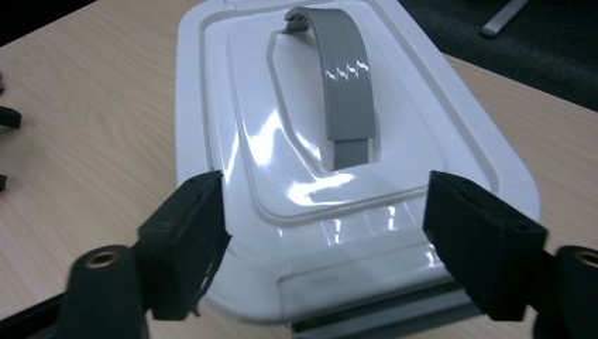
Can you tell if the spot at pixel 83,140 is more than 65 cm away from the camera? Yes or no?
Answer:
No.
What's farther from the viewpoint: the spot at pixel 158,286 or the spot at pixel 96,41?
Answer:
The spot at pixel 96,41.
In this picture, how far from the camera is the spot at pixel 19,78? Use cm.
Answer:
40.4 cm.
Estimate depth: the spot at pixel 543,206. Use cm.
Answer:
28.2 cm.
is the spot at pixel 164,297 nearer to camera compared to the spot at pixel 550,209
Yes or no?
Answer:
Yes.
